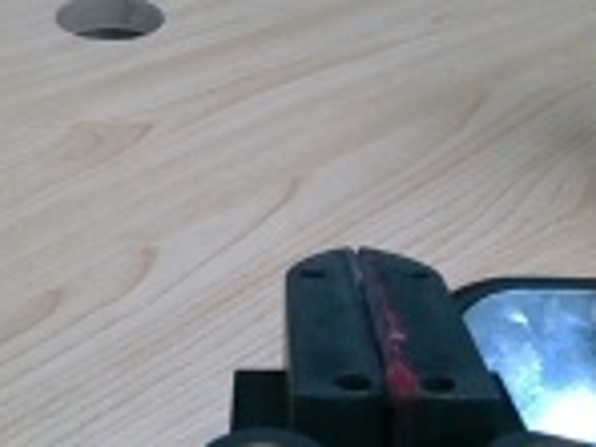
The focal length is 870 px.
The distance between the camera and the spot at pixel column 356, row 295 comes out to 9.9cm.
The camera's distance to the spot at pixel column 247, row 6 is greater than its distance to the spot at pixel column 114, row 163 by 12.3cm.
The distance from the spot at pixel column 247, row 6 to the spot at pixel column 203, row 126 is 11.9cm.
The distance between the camera and the spot at pixel column 589, row 428 comes out to 9.7cm.
The spot at pixel column 18, row 412 lies at roughly 21.5cm from the camera.
Relative to the camera, the spot at pixel column 203, row 126 sits at a depth of 33.6cm.
The depth of the spot at pixel column 34, row 263 is 26.2cm.
